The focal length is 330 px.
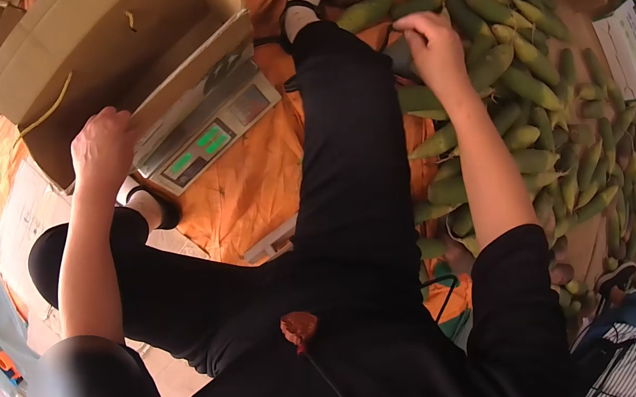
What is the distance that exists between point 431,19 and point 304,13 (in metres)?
0.320

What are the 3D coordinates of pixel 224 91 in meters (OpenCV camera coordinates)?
(-0.183, -0.209, 0.599)

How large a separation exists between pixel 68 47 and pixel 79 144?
5.58 inches

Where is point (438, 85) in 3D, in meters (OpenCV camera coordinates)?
(0.147, -0.131, 0.356)

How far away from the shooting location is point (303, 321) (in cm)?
30.4

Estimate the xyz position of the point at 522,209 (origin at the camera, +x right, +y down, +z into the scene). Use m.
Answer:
(0.223, 0.018, 0.305)

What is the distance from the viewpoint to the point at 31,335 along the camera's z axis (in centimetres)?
75.1

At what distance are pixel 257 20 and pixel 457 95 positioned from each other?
0.548 m

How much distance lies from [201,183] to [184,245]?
0.165 metres

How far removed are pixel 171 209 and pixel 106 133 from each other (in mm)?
419

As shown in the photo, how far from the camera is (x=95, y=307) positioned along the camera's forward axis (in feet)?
0.890

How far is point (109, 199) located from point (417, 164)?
70.0cm

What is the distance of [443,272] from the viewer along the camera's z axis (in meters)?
0.845

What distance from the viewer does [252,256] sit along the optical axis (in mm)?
768

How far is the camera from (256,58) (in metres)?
0.688

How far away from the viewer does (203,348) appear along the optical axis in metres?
0.425

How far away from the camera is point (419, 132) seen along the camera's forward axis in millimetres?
786

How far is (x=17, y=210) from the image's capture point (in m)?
0.667
